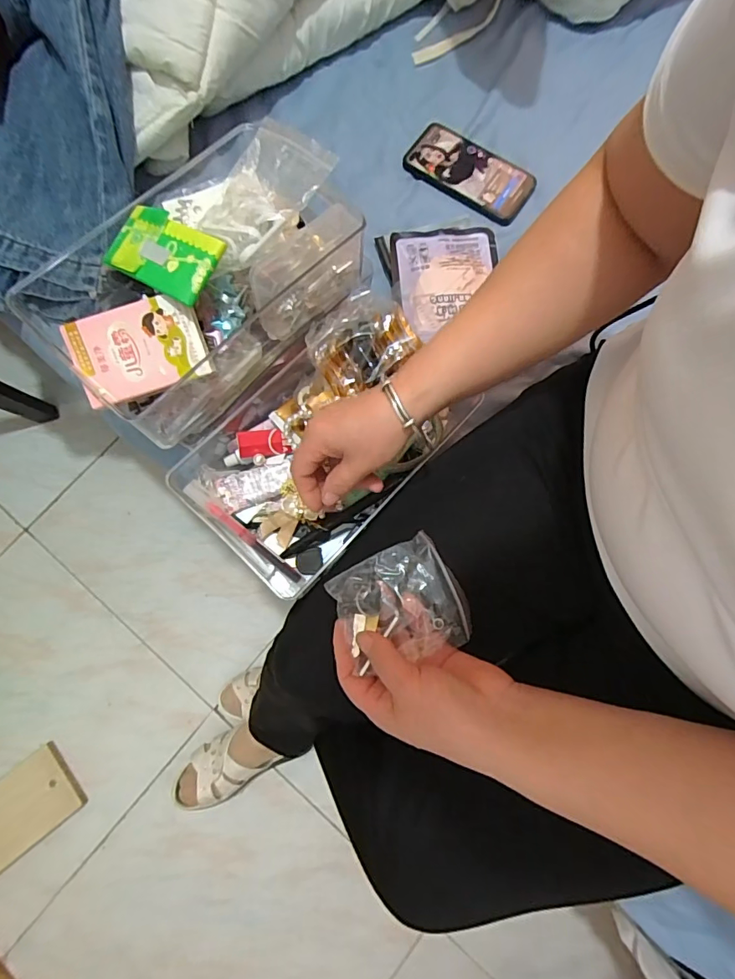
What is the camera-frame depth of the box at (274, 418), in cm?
43.4
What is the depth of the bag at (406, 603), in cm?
34.8
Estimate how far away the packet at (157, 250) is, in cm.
35.0
